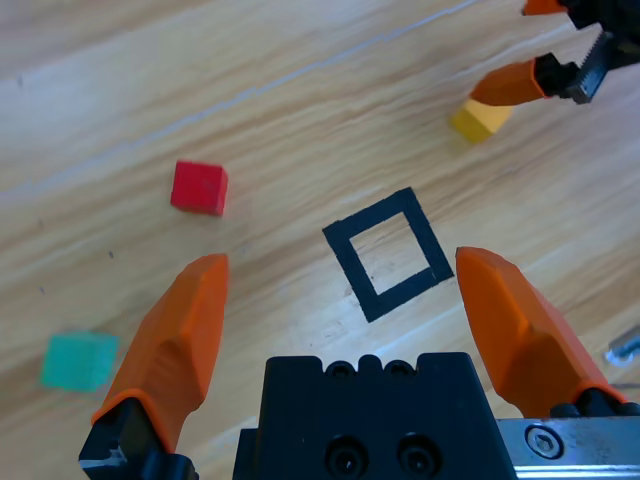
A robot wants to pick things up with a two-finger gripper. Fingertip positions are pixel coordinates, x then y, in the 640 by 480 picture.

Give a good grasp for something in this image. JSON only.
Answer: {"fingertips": [[168, 187], [237, 196]]}

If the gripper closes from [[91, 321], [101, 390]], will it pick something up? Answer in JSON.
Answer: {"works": true}

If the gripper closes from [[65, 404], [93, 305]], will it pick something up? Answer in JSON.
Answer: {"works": true}

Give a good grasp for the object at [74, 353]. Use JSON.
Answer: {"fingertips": [[71, 317], [119, 388]]}

